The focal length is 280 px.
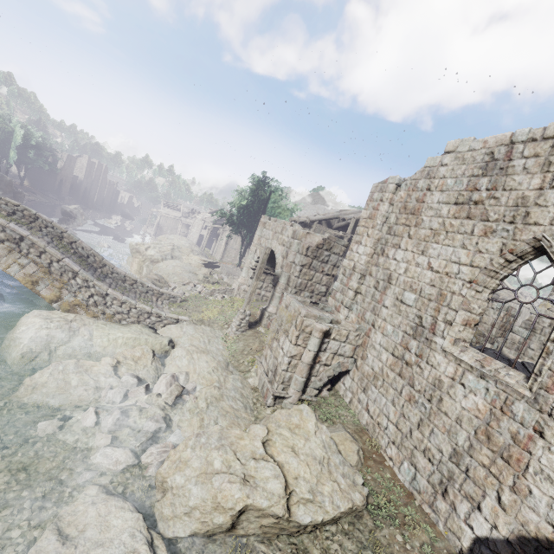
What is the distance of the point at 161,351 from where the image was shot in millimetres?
12023

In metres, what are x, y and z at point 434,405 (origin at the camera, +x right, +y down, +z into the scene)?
(4.13, 3.38, 7.29)

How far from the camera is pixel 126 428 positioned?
8.11 m

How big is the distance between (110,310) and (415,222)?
13.7m

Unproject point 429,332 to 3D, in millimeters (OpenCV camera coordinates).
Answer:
(4412, 1612, 8000)

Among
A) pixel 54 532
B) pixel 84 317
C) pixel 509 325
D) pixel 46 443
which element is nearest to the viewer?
pixel 54 532

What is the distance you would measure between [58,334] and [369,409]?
12179mm

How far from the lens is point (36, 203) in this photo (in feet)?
165

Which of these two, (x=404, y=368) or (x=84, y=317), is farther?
(x=84, y=317)

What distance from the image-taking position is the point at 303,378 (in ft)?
31.5

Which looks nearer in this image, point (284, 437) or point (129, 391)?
point (284, 437)

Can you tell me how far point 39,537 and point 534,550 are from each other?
9.26 meters

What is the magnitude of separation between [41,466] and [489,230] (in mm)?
12687

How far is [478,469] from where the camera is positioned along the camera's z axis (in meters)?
6.07

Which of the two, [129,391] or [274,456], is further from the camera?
[129,391]

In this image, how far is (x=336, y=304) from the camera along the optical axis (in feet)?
38.2

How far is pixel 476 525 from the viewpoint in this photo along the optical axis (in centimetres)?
581

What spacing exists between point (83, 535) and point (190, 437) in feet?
7.71

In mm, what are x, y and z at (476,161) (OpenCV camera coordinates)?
(5836, -3380, 8102)

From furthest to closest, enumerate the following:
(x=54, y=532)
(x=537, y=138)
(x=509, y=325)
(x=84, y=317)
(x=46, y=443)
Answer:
(x=509, y=325) → (x=84, y=317) → (x=46, y=443) → (x=537, y=138) → (x=54, y=532)

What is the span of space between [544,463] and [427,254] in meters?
5.49

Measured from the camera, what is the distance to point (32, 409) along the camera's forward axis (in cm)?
828

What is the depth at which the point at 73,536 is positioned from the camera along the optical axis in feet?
17.3
